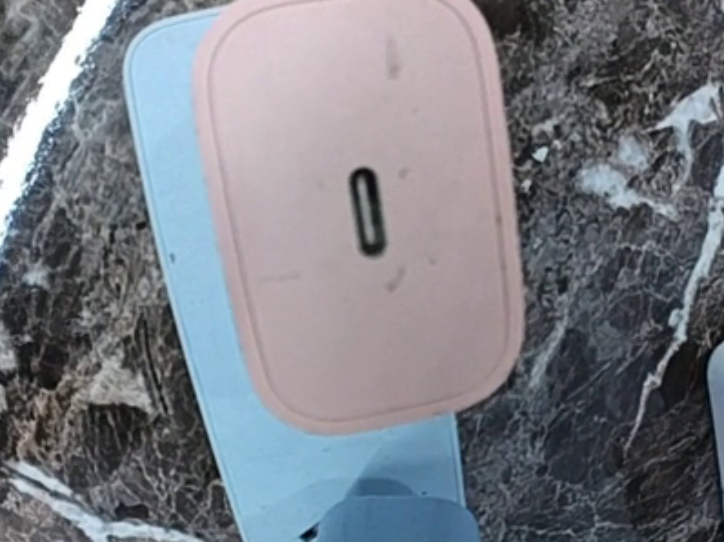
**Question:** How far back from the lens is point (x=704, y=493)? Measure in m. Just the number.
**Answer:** 0.155

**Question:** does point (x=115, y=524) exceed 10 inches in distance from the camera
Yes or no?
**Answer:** No.

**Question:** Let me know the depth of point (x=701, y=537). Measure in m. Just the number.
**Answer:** 0.160

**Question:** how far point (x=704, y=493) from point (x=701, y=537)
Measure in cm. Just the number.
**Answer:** 1.8

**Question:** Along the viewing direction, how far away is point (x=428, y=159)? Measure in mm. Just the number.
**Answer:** 53

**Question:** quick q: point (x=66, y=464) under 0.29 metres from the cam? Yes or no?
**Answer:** Yes.

